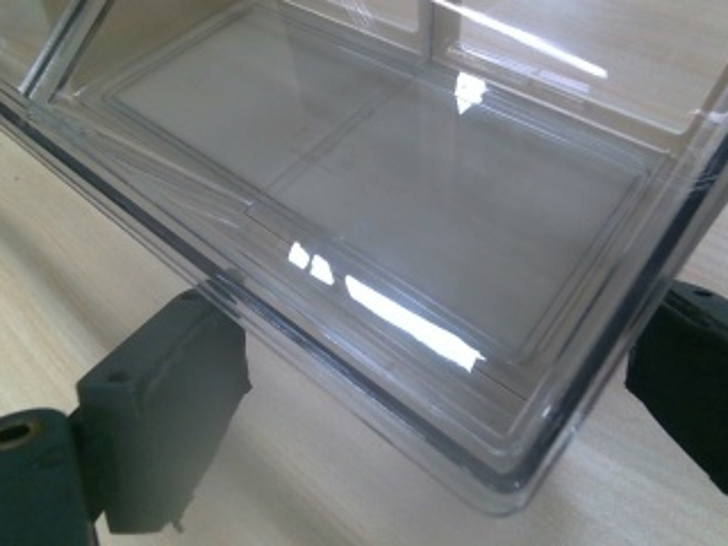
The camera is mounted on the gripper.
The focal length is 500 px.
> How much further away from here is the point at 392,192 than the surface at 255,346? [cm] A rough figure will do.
3cm
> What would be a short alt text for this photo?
Empty clear plastic container between dark gripper fingers
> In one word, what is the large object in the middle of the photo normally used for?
Storage
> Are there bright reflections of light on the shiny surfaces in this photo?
Yes, there are several bright white reflections.
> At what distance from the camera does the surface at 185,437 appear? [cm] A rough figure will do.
8cm
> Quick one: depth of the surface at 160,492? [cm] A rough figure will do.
7cm
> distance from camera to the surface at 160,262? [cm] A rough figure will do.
19cm
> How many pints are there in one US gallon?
Eight pints
